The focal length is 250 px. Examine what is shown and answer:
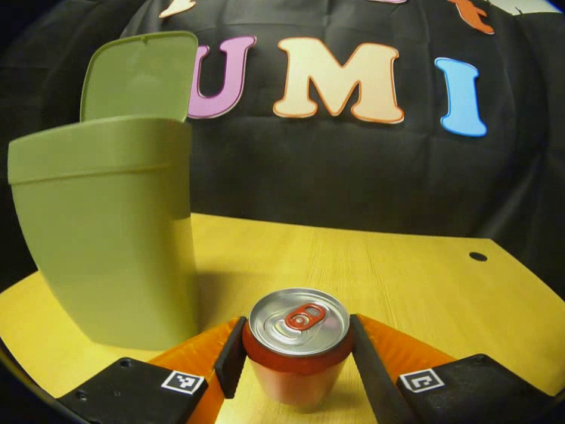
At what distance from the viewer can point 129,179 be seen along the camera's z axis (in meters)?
0.163

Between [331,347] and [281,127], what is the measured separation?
0.617 m

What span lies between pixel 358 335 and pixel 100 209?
0.213m

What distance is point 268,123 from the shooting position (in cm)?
62.1

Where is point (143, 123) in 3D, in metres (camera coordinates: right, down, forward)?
(-0.108, -0.076, 0.152)

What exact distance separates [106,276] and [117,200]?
91 millimetres

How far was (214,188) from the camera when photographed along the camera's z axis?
734 millimetres

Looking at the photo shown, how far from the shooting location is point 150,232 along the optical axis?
0.190 m

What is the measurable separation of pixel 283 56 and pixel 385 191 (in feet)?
1.714

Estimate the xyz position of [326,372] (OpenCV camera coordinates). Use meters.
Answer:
(0.021, 0.095, 0.099)

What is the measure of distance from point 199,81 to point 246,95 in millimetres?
178

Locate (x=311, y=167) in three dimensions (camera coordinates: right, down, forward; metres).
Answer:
(0.077, -0.137, 0.644)

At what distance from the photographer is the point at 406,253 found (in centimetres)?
51.3

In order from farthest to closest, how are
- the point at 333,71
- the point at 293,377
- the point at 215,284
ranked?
1. the point at 333,71
2. the point at 215,284
3. the point at 293,377

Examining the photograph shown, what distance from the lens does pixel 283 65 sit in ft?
1.818

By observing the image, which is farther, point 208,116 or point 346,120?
point 208,116

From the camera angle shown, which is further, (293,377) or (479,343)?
(479,343)

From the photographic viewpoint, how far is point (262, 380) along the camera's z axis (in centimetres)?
11.6

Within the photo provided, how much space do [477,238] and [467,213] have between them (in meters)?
0.104

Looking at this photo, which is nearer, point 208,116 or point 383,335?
point 383,335

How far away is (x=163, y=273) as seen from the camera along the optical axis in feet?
0.688

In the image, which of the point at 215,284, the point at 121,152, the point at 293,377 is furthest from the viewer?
the point at 215,284

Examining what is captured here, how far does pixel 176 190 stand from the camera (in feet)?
0.746
